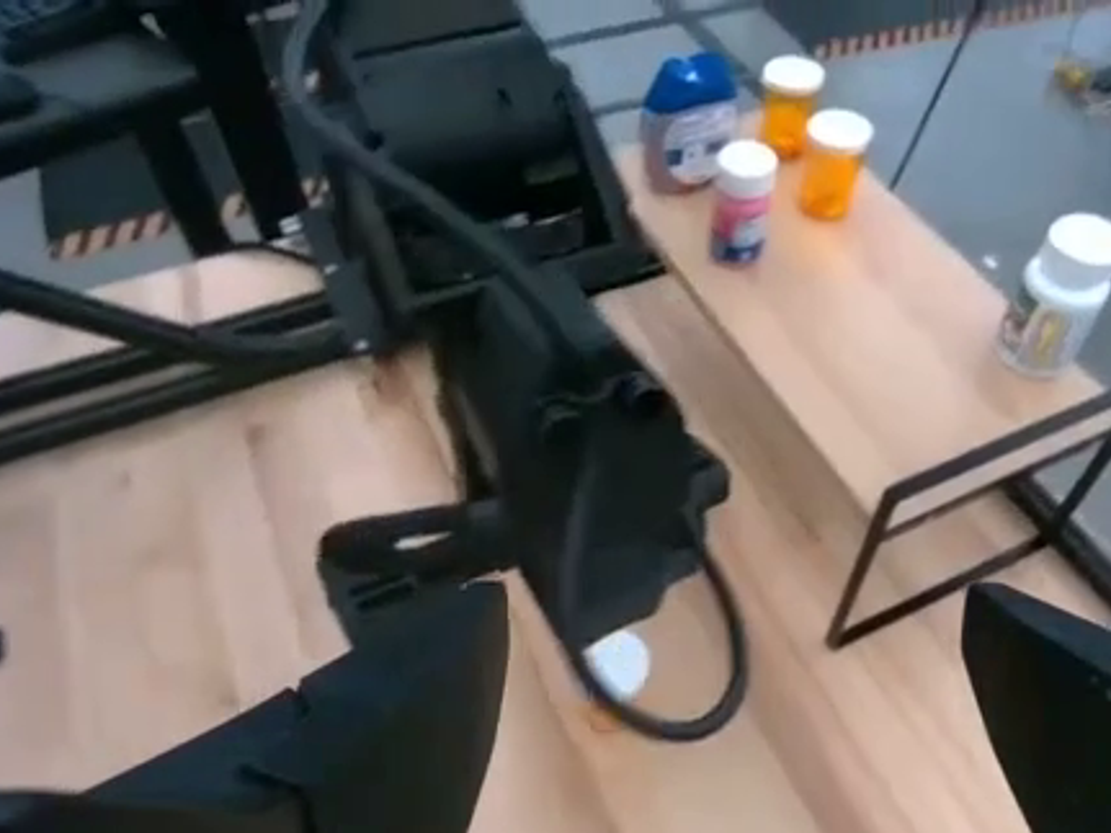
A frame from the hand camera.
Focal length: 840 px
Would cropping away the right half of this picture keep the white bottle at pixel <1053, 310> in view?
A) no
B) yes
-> A
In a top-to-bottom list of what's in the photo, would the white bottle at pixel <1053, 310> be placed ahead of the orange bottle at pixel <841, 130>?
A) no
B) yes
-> A
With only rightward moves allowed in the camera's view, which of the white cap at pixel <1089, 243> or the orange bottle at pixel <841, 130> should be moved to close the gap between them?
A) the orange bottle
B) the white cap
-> A
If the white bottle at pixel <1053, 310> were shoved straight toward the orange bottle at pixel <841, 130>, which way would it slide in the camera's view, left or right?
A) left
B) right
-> A
